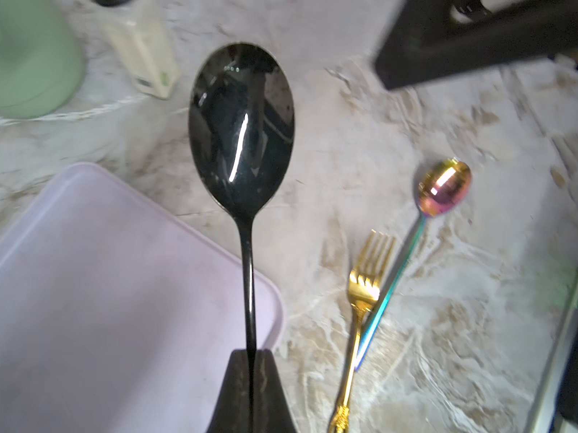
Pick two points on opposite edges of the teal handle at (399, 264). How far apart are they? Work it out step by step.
Physical span ~ 14.6 cm
Edges: (355, 359), (423, 213)
Span in pixels = sqrt((423 - 355)**2 + (359 - 213)**2) = 161 px
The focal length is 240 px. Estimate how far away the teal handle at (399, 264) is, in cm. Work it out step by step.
Depth = focal length * physical span / span in pixels = 240 * 14.6 / 161 = 21.8 cm
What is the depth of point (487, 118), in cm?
26.7
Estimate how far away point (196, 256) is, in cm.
23.0
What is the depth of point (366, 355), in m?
0.209
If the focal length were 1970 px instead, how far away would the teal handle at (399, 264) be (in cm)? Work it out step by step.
Depth = focal length * physical span / span in pixels = 1970 * 14.6 / 161 = 178.6 cm
